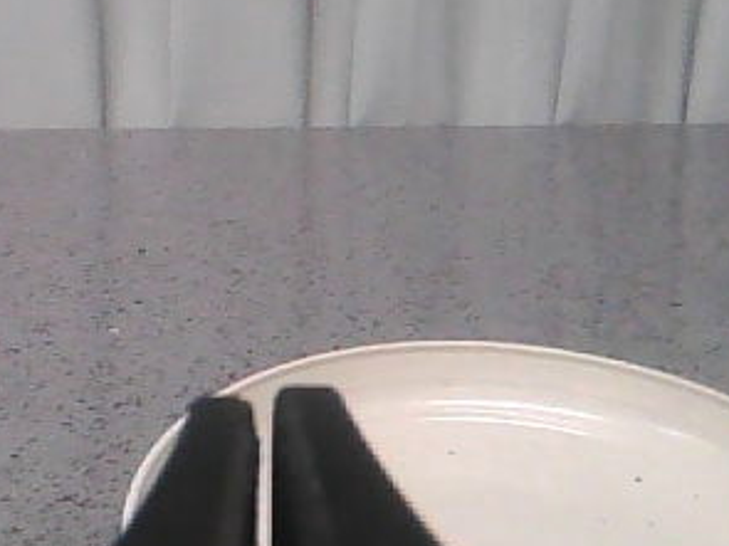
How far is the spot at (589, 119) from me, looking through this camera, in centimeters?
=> It's 79 centimeters away.
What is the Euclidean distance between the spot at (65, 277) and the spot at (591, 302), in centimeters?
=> 22 centimeters or so.
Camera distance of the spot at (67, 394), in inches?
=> 17 inches.
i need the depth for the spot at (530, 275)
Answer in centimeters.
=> I'd say 54 centimeters.
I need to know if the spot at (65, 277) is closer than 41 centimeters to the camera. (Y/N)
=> N
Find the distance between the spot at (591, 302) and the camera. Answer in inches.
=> It's 20 inches away.
